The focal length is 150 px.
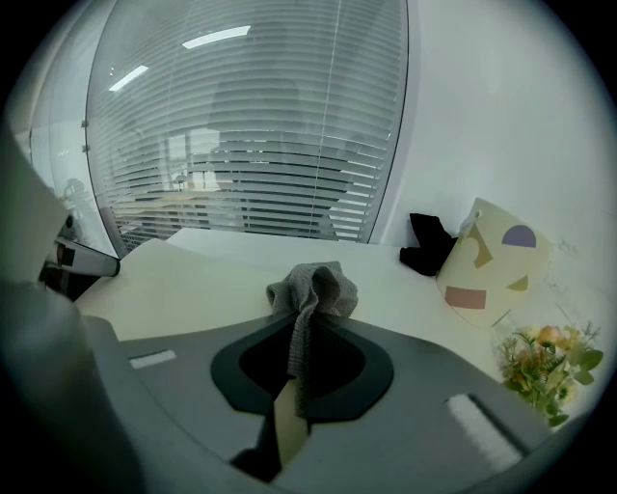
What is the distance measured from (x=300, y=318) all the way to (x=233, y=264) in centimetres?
19.3

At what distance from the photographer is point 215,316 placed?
15.4 cm

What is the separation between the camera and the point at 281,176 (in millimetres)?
306

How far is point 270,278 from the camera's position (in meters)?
0.224

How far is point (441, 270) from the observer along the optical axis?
0.806 ft

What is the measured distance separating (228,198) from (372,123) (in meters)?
0.371

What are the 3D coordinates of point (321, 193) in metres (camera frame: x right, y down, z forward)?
(0.030, -0.116, 0.329)

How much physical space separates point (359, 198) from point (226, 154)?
0.326 m

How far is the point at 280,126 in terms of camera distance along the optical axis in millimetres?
249

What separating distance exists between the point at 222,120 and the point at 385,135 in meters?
0.353

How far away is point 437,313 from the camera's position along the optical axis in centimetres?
18.2

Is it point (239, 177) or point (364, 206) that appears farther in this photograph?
point (364, 206)

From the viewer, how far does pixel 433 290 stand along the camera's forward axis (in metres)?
0.225

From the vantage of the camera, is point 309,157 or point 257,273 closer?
point 257,273

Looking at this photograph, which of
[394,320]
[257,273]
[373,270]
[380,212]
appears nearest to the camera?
[394,320]

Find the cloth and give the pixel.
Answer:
(313, 289)

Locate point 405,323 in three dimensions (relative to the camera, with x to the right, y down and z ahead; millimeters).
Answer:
(141, 117, 173)

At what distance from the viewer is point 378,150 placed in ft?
0.887
